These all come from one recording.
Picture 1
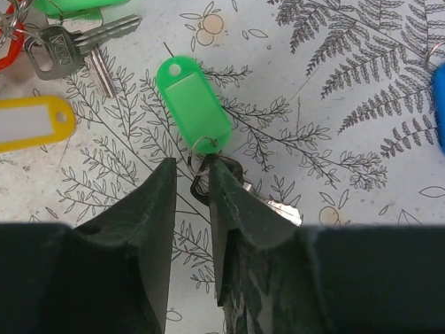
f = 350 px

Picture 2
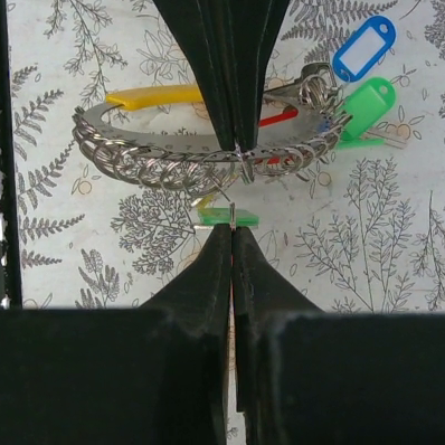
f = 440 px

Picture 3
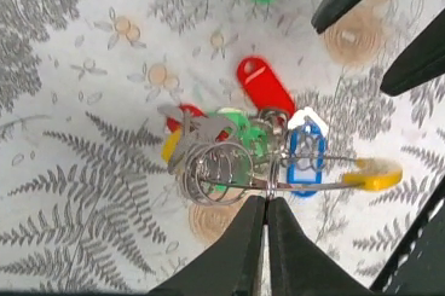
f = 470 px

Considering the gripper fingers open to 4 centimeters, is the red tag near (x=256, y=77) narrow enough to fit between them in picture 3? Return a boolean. true
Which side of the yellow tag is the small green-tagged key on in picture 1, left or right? right
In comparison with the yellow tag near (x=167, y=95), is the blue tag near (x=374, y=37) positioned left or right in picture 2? right
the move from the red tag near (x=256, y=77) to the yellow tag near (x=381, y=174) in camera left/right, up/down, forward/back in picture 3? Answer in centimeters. 8.2 centimeters to the right; 6.2 centimeters down; 1.6 centimeters forward
